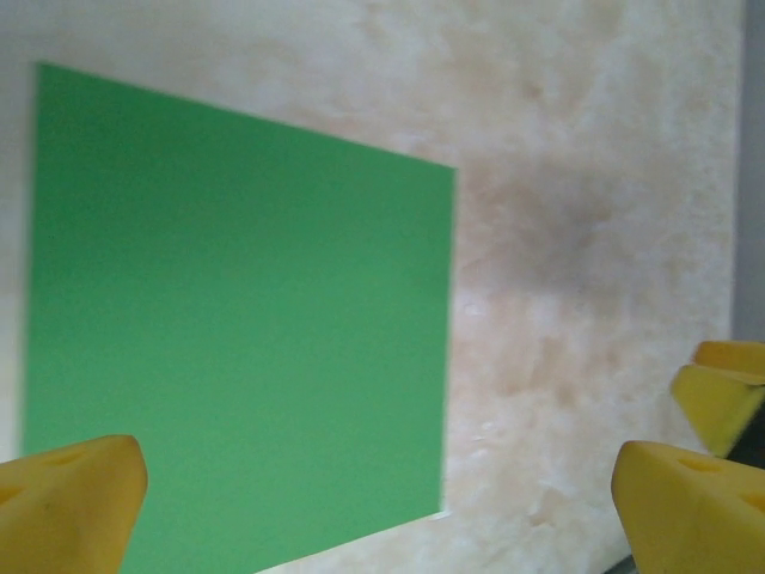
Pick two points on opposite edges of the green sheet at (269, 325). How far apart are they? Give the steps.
True span ≈ 19.0 cm
Opposite edges: (29, 316), (446, 333)
Span in the image = √((446 − 29)² + (333 − 316)²) = 417 px
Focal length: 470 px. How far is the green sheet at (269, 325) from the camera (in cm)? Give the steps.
Distance from the camera = focal length × true span / span in the image = 470 × 19.0 / 417 = 21.4 cm
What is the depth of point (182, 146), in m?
0.179
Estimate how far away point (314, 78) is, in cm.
21.2
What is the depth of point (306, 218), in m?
0.212
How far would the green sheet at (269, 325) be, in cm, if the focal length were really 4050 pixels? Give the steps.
Distance from the camera = focal length × true span / span in the image = 4050 × 19.0 / 417 = 184.5 cm
